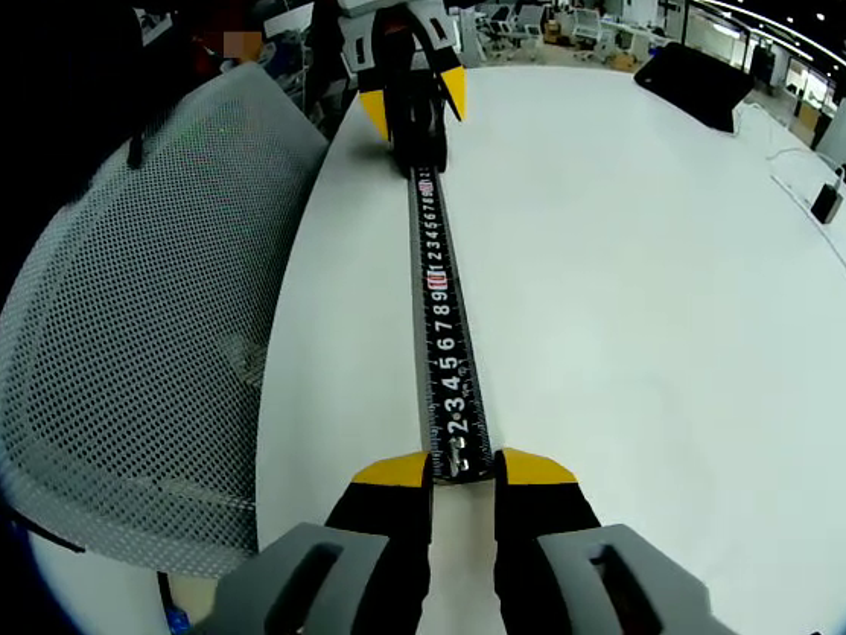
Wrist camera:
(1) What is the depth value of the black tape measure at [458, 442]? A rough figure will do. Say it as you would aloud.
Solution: Twelve centimetres
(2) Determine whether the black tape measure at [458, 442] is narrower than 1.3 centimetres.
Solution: No
